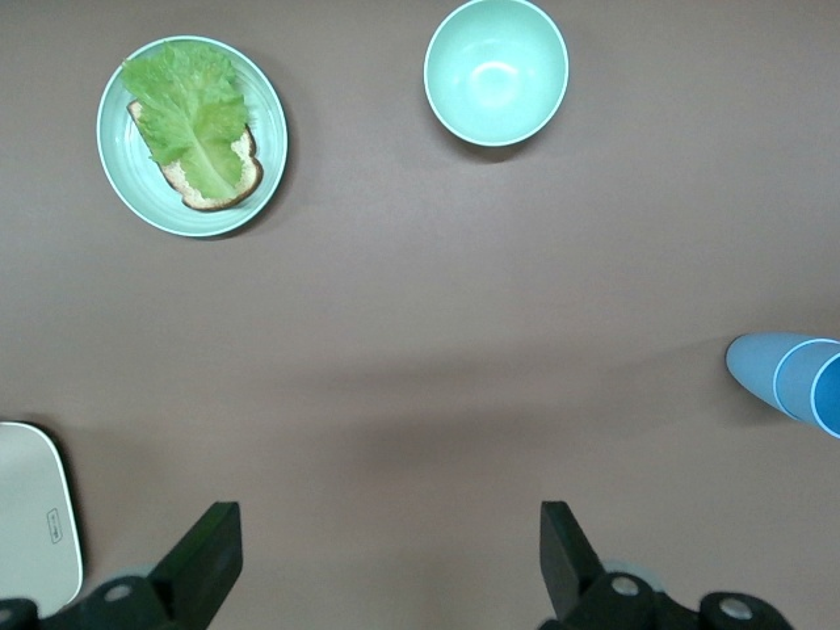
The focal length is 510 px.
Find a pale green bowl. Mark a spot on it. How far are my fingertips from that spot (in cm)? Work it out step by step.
Where the fingertips would meet: at (392, 513), depth: about 16.4 cm
Pale green bowl: at (496, 70), depth: about 51.0 cm
Forward = object depth - fingertip depth = 51.0 - 16.4 = 34.6 cm
Right of the fingertips: about 8.4 cm
Down from the fingertips: about -31.5 cm
Straight-line distance = sqrt(forward^2 + right^2 + down^2) = sqrt(34.6^2 + 8.4^2 + (-31.5)^2) = 47.5 cm
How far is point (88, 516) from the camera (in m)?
0.606
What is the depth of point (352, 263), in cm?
55.0
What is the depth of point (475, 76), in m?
0.512
